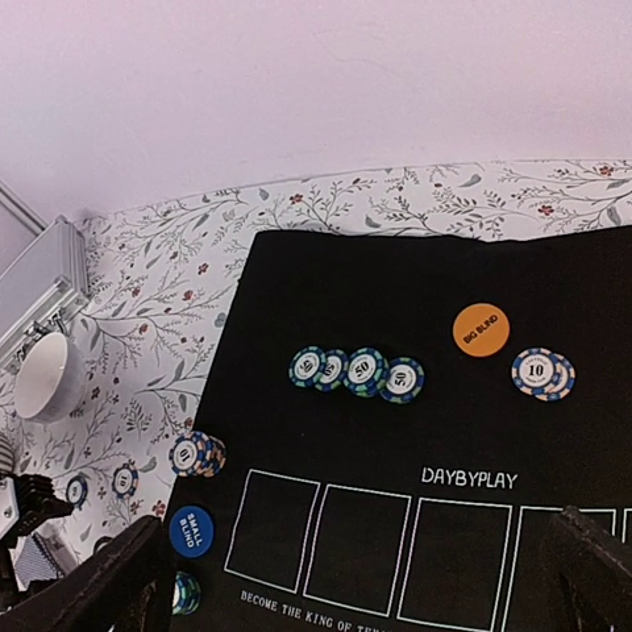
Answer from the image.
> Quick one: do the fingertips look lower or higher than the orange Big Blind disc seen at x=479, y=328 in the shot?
lower
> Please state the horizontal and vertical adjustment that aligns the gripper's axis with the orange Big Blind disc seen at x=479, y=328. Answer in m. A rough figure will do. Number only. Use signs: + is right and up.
(+0.11, -0.08)
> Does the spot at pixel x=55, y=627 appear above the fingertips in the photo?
no
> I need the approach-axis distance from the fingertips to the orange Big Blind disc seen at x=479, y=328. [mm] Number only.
266
